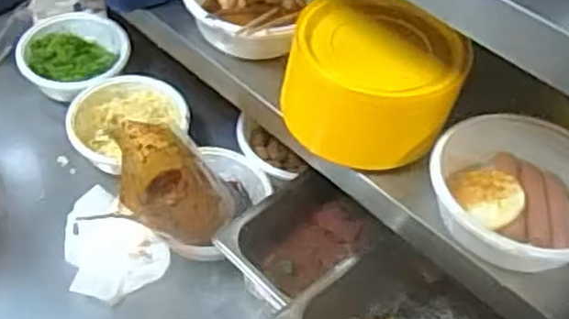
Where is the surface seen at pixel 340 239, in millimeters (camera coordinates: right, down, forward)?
(70, 103, 932)

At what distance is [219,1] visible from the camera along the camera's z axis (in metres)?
0.906

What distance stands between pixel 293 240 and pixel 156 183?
197mm

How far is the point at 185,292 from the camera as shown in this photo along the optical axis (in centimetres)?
90.6

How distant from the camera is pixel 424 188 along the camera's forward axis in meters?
0.741

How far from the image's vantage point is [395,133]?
2.352 ft

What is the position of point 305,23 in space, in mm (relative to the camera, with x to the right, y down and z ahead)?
(20, -137, 741)

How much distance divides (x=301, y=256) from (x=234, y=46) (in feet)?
0.895

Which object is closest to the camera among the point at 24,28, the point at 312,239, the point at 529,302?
the point at 529,302

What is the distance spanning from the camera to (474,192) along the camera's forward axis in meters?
0.712

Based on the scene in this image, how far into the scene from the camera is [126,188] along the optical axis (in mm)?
870

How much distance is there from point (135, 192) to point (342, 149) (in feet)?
0.942

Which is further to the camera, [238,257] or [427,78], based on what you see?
[238,257]

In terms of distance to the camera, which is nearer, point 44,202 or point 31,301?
point 31,301

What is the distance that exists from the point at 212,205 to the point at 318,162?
19.4 centimetres

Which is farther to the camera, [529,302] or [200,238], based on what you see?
[200,238]

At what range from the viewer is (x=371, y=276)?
0.905 metres

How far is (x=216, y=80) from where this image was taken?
868mm

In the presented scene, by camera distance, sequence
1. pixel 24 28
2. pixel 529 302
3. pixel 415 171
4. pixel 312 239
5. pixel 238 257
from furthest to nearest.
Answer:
1. pixel 24 28
2. pixel 312 239
3. pixel 238 257
4. pixel 415 171
5. pixel 529 302

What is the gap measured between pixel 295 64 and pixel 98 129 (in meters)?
0.437

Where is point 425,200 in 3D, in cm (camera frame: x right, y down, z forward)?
(14.0, 4.1, 73.8)

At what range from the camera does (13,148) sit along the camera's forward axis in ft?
3.917

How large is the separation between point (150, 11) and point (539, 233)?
1.690 ft
